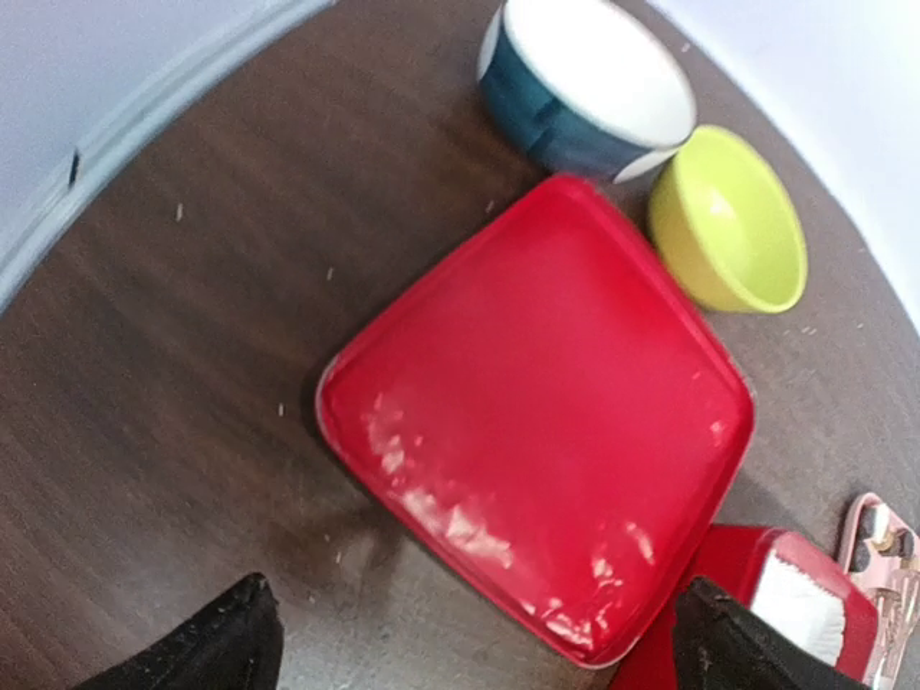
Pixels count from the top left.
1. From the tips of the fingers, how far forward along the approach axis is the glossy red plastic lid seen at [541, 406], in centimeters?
12.6 cm
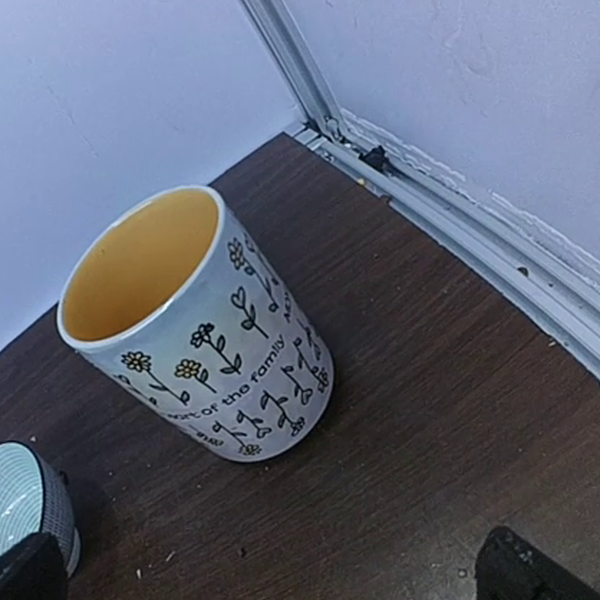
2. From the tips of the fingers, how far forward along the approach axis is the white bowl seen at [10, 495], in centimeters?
14.1 cm
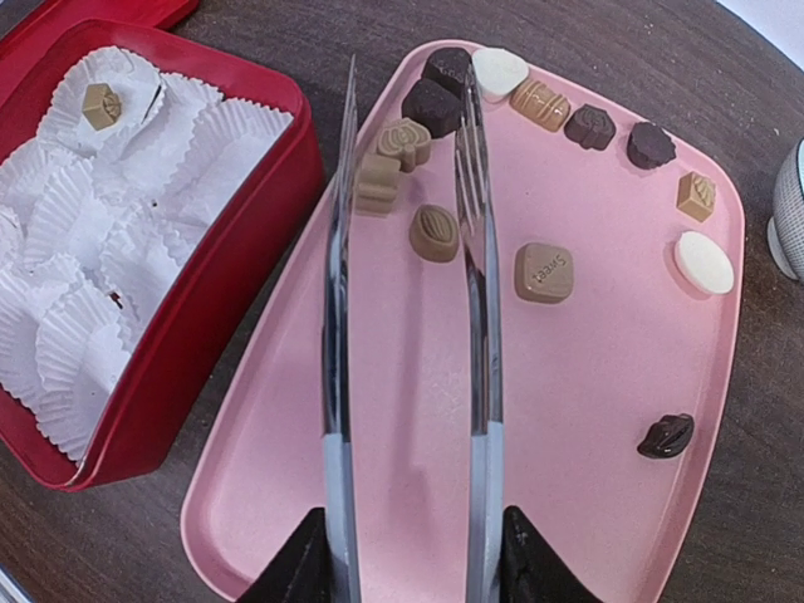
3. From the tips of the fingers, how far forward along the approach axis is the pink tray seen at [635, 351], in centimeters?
9.9 cm
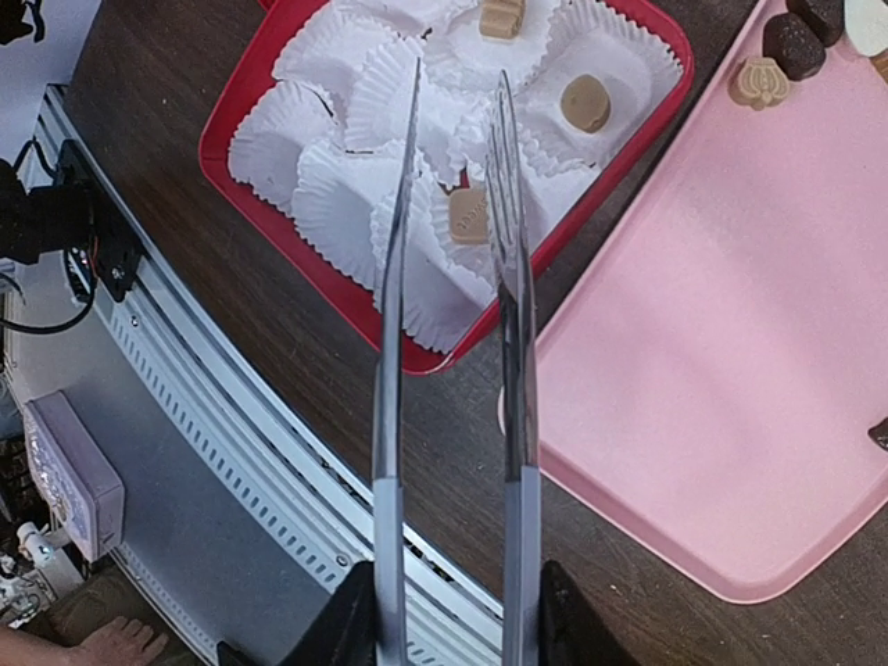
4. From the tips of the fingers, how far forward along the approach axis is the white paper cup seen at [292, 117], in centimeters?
21.0 cm
